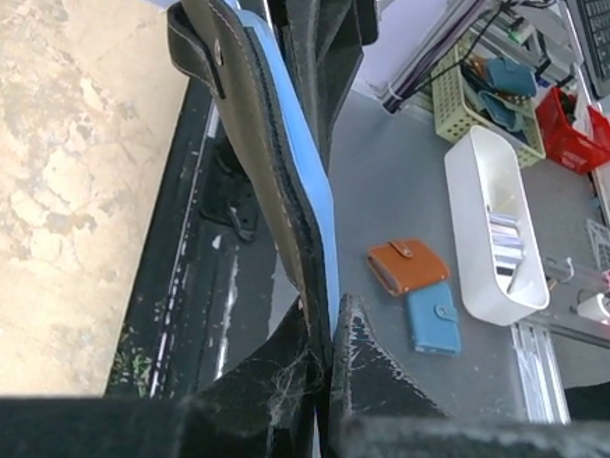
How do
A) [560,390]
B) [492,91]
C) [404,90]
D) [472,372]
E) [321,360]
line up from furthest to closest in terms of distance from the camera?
[492,91] > [404,90] > [560,390] > [472,372] > [321,360]

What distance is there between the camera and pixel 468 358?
736 millimetres

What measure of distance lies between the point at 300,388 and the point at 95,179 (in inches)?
23.01

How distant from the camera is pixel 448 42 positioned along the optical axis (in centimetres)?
85.1

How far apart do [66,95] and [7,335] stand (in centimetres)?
29.6

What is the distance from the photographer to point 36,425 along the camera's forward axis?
1.37 inches

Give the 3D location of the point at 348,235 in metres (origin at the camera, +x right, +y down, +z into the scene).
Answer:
(0.061, 0.008, 0.749)

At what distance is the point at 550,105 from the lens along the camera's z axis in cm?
285.6

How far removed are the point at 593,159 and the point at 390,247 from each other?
8.982 ft

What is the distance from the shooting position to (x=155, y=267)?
1.987ft

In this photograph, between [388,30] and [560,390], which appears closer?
[560,390]

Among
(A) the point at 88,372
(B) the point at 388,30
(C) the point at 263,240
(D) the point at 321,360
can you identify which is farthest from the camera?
(B) the point at 388,30

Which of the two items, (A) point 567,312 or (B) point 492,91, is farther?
(B) point 492,91

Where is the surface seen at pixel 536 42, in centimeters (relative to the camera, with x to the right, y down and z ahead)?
(61.7, -49.8, 137.5)

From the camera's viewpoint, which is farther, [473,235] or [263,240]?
[473,235]

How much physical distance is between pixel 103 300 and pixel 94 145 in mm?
191

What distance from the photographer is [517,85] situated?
104.8 cm

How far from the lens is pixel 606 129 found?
9.946 ft

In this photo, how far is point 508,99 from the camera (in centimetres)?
103.1

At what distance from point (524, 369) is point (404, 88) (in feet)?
1.645

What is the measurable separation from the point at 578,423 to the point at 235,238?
63.7 centimetres

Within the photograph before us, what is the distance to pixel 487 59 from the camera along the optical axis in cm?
107.8

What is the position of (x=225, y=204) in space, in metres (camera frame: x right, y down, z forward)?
(-0.095, -0.030, 0.676)
